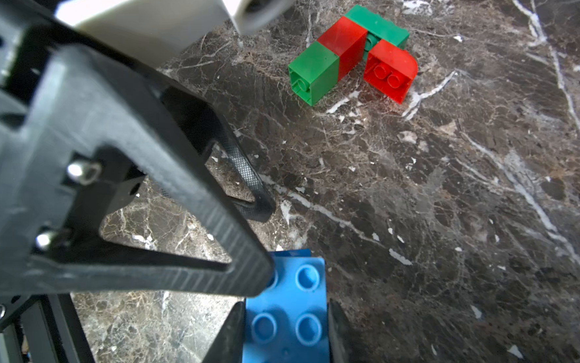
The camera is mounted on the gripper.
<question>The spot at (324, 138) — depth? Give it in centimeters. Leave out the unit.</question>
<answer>22.2</answer>
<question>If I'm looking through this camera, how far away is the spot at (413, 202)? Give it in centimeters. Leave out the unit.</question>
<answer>19.2</answer>
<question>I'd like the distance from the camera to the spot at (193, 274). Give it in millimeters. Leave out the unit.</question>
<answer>72</answer>
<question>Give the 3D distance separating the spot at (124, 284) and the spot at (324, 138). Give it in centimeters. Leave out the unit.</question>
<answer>19.0</answer>
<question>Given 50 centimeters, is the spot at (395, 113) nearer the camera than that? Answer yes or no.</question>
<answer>Yes.</answer>
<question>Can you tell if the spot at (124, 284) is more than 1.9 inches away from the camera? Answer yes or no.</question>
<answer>Yes.</answer>
